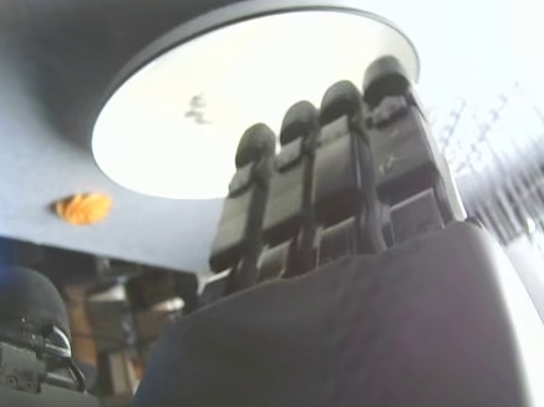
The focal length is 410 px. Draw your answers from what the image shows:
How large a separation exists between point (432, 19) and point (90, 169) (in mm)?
245

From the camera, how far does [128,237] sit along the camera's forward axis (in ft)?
1.529

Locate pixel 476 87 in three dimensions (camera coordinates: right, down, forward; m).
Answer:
(0.167, -0.095, 0.343)

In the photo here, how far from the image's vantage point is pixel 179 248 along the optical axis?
1.899ft

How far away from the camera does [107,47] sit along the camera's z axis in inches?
7.59

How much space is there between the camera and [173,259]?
2.063 ft

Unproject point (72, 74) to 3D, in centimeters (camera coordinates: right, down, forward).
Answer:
(-9.8, -6.4, 20.2)

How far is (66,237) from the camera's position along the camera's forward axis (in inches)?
15.89

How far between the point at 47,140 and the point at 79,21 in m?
0.097

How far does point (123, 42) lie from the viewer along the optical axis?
19.3 cm

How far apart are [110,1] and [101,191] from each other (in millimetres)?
192

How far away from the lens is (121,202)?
36.5cm

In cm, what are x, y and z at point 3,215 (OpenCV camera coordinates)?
(-21.2, 1.0, 31.8)

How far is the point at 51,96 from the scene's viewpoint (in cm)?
21.1

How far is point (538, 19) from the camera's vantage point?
0.273 metres
